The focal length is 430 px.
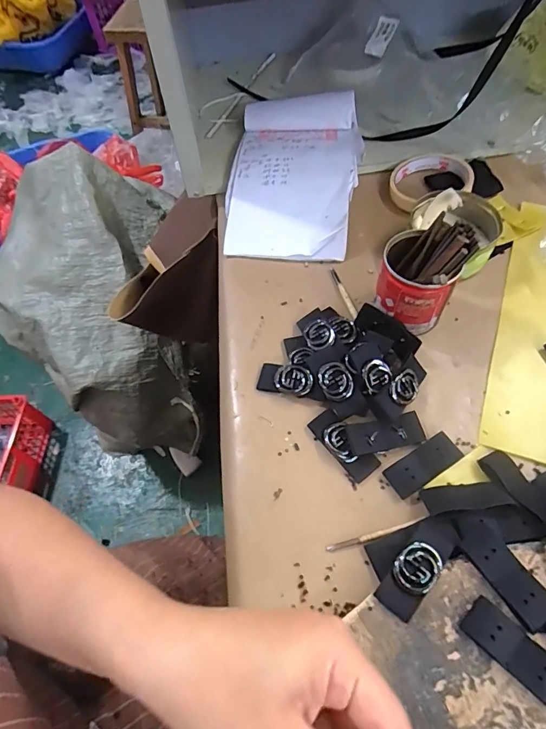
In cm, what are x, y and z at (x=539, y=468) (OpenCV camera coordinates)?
(20.6, 8.0, 33.1)

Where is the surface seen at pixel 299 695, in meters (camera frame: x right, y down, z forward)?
(0.011, 0.134, 0.174)

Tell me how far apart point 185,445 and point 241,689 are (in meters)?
0.828

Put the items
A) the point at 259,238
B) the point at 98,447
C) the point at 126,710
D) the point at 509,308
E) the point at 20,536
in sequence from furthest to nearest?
1. the point at 98,447
2. the point at 259,238
3. the point at 509,308
4. the point at 126,710
5. the point at 20,536

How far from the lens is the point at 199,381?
857 mm

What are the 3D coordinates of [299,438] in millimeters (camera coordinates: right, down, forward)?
(22, 61, 352)

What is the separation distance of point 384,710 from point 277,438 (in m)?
0.199

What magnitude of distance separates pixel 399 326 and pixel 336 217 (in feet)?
0.528

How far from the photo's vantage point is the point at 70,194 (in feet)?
2.781

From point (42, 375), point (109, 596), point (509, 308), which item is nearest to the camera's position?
point (109, 596)

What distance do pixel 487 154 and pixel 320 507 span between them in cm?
47.6

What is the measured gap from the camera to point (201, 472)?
1.042 metres

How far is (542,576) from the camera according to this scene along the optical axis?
11.10 inches

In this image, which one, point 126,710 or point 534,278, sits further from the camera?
point 534,278

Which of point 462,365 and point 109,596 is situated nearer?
point 109,596

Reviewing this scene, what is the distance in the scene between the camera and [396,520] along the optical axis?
31.5 centimetres

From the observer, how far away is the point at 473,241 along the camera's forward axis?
13.58 inches

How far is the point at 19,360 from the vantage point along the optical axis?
1299mm

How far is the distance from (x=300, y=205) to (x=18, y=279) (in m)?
0.664

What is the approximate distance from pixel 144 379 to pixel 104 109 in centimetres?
200.5

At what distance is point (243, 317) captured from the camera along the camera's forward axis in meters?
0.417

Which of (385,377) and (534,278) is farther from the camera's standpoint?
(534,278)

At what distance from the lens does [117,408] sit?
2.741ft
